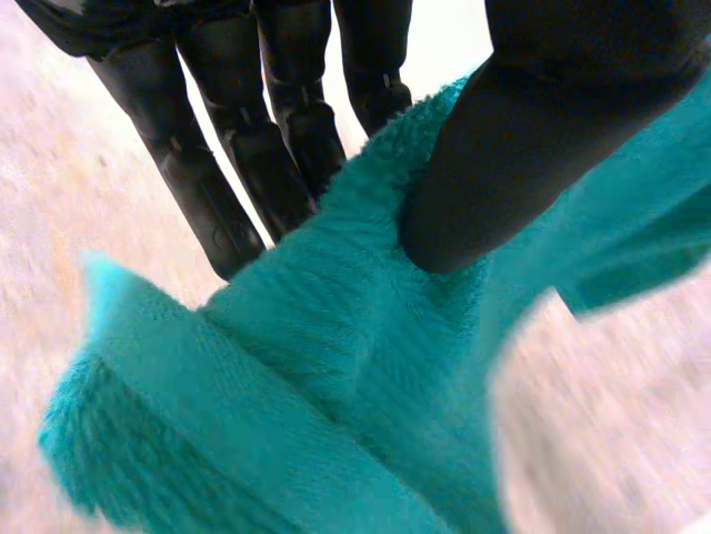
In this image, the depth of the surface at <8, 121> is roughly 60 cm.
The distance between the lens and the surface at <678, 426> is 59 cm.
The surface at <568, 507> lies at roughly 53 cm from the camera.
From where the picture was taken, the surface at <3, 379> is about 49 cm away.
